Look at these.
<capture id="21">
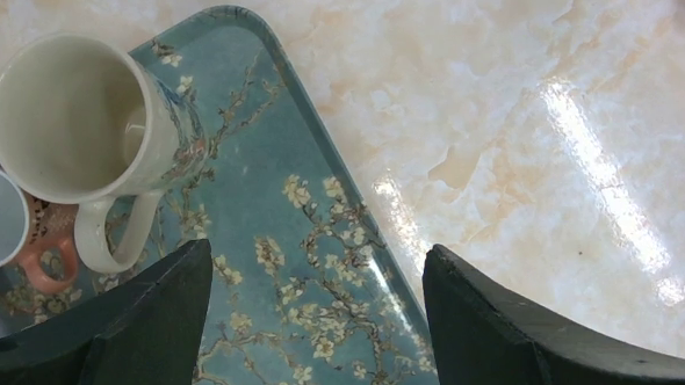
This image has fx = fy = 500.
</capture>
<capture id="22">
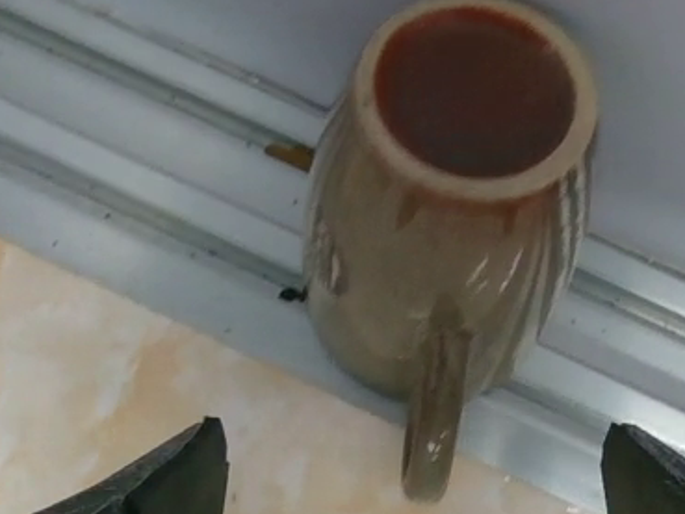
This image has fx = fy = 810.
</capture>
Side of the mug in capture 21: left.
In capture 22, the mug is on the right.
